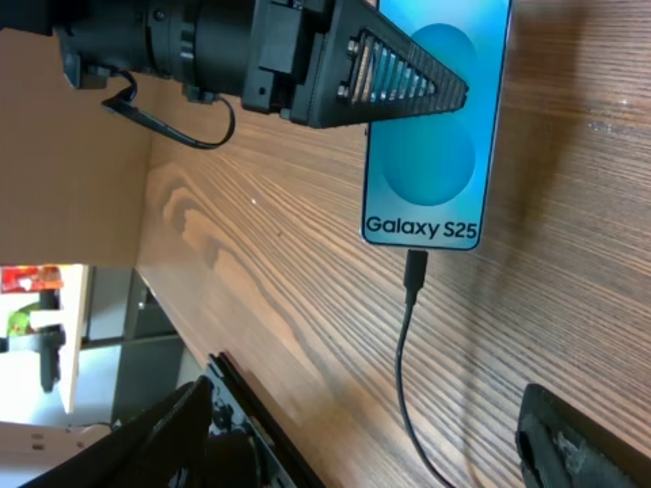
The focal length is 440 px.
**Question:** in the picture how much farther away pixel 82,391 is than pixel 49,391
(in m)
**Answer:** ~0.402 m

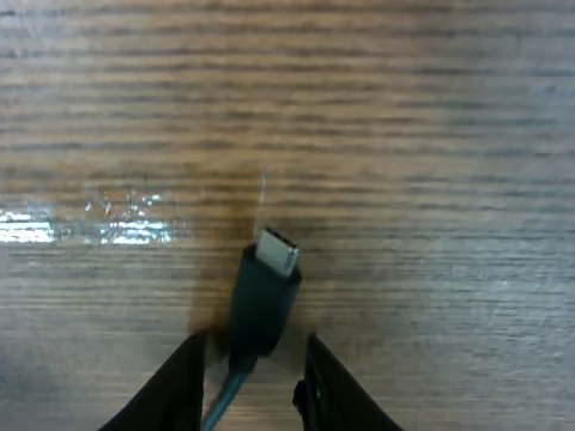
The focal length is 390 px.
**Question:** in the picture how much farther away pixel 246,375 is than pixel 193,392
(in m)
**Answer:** ~0.027 m

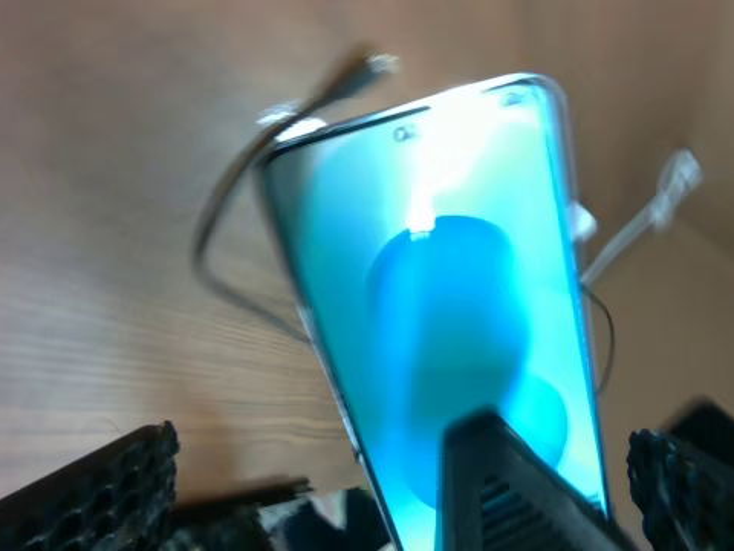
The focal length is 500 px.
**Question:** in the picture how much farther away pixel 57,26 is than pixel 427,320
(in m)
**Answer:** ~0.054 m

